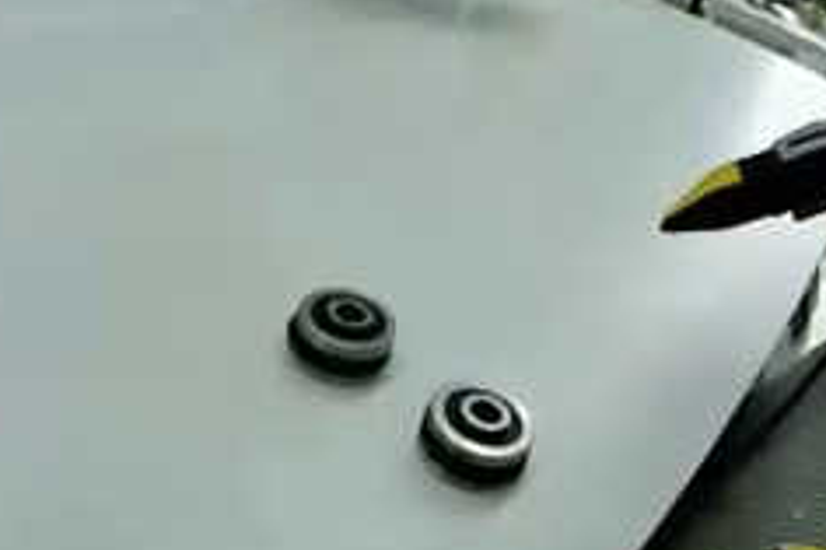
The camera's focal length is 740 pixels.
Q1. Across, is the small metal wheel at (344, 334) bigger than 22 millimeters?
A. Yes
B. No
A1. A

